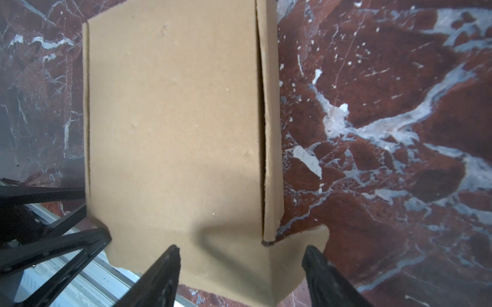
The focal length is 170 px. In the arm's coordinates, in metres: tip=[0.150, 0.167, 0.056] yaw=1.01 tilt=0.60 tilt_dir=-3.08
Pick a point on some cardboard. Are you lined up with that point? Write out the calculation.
Cardboard: at (182, 108)
Going straight down, the gripper lands at: (244, 247)
Gap right in the picture ≈ -0.041 m
Gap up in the picture ≈ 0.078 m
Picture right, in the arm's axes = (cos(yaw), sin(yaw)) = (cos(1.01), sin(1.01)) = (0.532, 0.847)
Picture up, in the arm's axes = (-sin(yaw), cos(yaw)) = (-0.847, 0.532)
Move = gap right × picture right + gap up × picture up = -0.041 × (0.532, 0.847) + 0.078 × (-0.847, 0.532) = (-0.088, 0.007) m
New position = tip + move = (0.150, 0.167) + (-0.088, 0.007) = (0.062, 0.174) m
Distance to move = √((-0.088)² + 0.007²) = 0.088 m
Lined up (within 0.02 m)? 0.088 ≥ 0.02, so no
